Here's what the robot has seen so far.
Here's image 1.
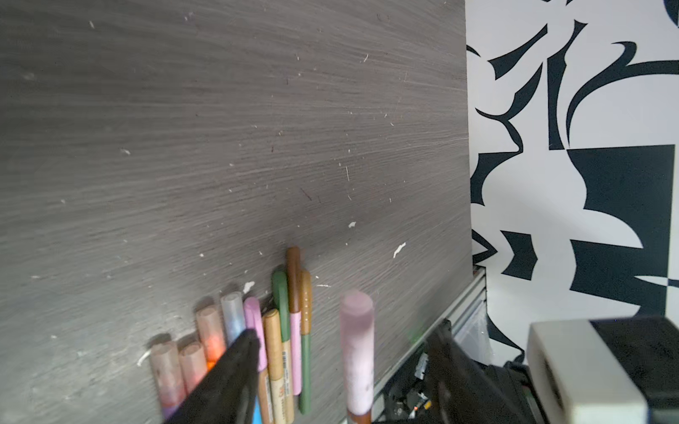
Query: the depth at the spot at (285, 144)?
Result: 26.2 cm.
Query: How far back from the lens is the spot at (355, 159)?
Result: 33.5 cm.
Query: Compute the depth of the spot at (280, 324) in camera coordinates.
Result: 26.1 cm.
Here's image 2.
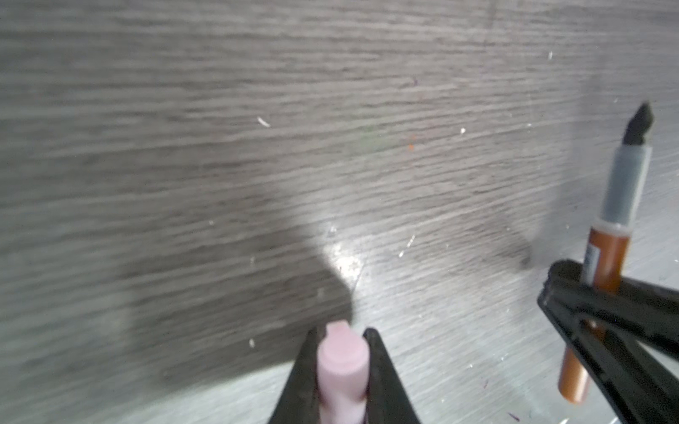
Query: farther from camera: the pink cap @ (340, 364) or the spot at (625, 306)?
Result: The spot at (625, 306).
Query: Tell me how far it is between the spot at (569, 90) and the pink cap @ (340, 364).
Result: 12.5 cm.
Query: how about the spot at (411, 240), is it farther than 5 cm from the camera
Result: Yes.
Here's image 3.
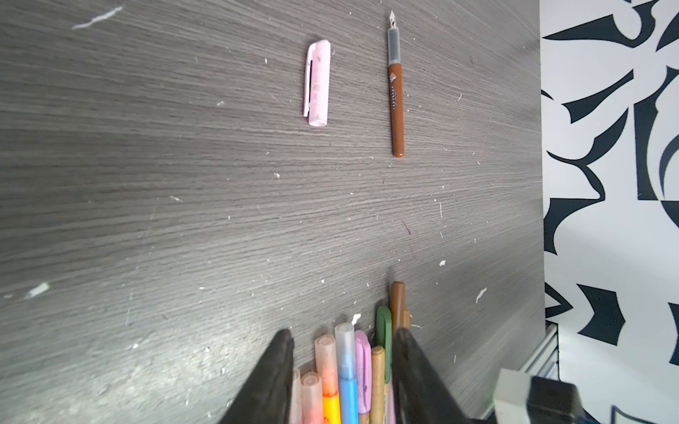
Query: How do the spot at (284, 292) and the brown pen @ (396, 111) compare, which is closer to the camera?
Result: The spot at (284, 292).
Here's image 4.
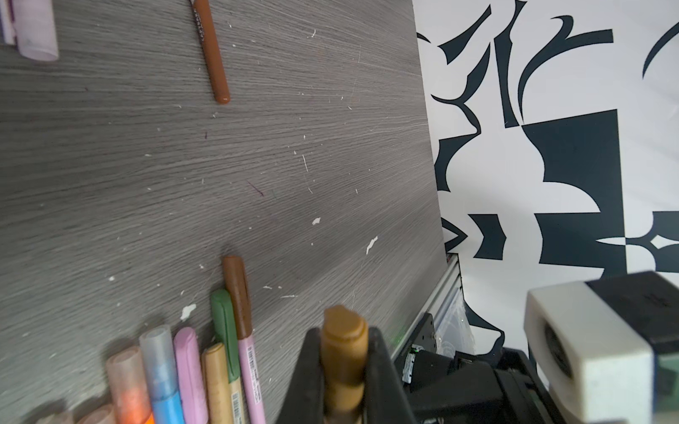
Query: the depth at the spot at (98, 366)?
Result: 15.8 cm.
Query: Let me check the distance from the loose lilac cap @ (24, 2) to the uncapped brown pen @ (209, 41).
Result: 9.0 cm.
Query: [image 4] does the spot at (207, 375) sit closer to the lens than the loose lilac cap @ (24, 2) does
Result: No.
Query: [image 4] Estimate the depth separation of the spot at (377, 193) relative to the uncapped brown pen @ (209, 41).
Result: 20.3 cm.
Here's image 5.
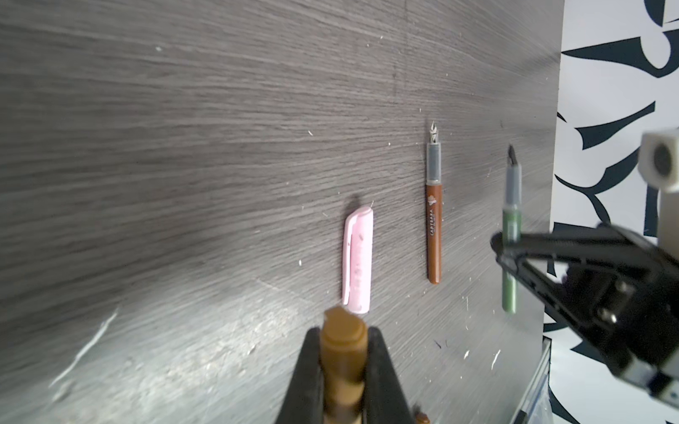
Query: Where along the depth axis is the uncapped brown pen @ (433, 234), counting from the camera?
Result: 22.9 cm.
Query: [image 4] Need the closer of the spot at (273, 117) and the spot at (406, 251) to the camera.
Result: The spot at (273, 117).
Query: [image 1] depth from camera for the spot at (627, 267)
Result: 51.0 cm.
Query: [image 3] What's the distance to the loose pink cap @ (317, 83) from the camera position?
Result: 19.4 cm.
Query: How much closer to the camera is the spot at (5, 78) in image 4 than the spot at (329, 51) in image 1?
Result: 16.4 cm.
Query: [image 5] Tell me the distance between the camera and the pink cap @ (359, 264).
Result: 16.6 cm.
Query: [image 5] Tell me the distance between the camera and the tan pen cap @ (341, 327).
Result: 7.5 cm.
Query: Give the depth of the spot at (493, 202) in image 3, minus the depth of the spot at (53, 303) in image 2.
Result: 35.1 cm.
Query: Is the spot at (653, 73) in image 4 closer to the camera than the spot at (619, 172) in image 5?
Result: Yes.
